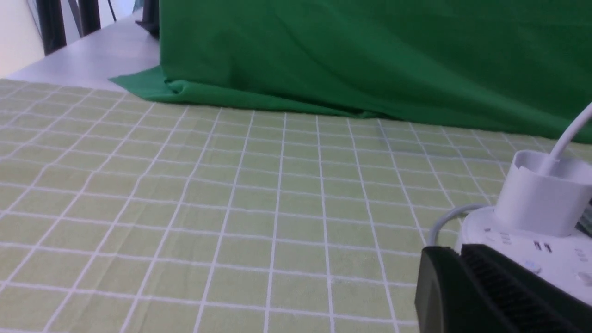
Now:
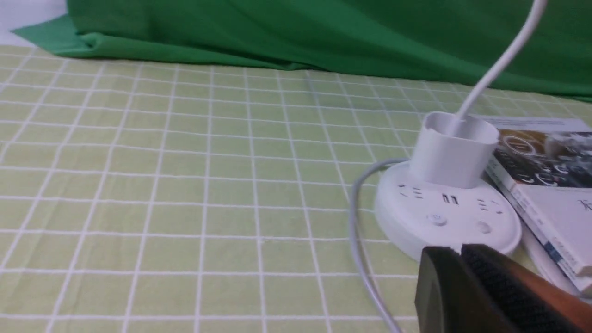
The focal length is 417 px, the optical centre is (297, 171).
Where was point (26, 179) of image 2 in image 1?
[107, 205]
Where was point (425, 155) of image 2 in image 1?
[515, 199]
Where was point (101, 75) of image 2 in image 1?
[184, 117]
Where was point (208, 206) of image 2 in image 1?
[277, 241]
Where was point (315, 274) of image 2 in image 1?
[391, 320]
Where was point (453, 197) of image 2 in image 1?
[546, 245]
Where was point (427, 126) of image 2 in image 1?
[517, 164]
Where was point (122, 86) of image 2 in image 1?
[201, 127]
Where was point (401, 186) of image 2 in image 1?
[487, 230]
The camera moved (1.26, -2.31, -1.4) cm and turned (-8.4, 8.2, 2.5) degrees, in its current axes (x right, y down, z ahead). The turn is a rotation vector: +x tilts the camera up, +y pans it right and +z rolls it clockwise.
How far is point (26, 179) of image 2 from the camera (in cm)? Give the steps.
Same point in image 1: (107, 205)
Lens distortion: small
Corrected for the turn = (107, 205) rotated by (8.4, -8.2, -2.5) degrees = (30, 154)
Parallax in y = 154 - 179 = -25 px
Pixels from centre = 154 - 171 = -17 px
Depth = (focal length * move down - pixels from centre * move ahead) / parallax = (417 * (-2.31) - (-17) * (-1.4)) / (-25) = (-963.27 - 23.8) / (-25) = -987.07 / (-25) = 39.5 cm
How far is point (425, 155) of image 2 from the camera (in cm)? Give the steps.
Same point in image 1: (515, 199)
Lens distortion: small
Corrected for the turn = (515, 199) rotated by (8.4, -8.2, -2.5) degrees = (444, 130)
Parallax in y = 130 - 155 = -25 px
Pixels from centre = 130 - 171 = -41 px
Depth = (focal length * move down - pixels from centre * move ahead) / parallax = (417 * (-2.31) - (-41) * (-1.4)) / (-25) = (-963.27 - 57.4) / (-25) = -1020.67 / (-25) = 40.8 cm
